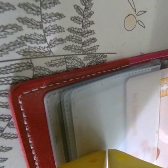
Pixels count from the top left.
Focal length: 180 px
Sideways adjustment for the card holder seen at [31, 121]? Left: 0.029 meters
For the gripper to line up with the card holder seen at [31, 121], what vertical move in the tool frame is needed? Up: 0.033 meters
